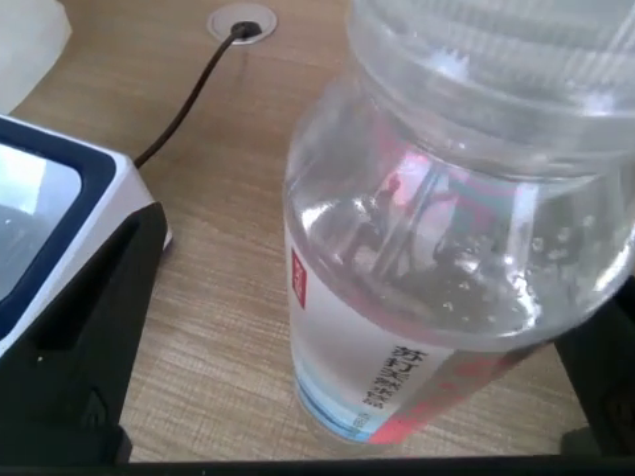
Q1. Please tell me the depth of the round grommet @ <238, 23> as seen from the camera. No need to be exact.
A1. Close to 343 millimeters.

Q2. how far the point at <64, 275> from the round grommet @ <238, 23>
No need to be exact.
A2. Best guess: 259 millimeters.

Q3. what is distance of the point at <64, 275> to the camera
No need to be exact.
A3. 169 millimeters or so.

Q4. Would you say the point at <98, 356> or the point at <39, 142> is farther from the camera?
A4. Probably the point at <39, 142>.

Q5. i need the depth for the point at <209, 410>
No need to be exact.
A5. 202 millimeters or so.

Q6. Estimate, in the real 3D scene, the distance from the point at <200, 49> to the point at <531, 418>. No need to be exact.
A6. Just about 323 millimeters.

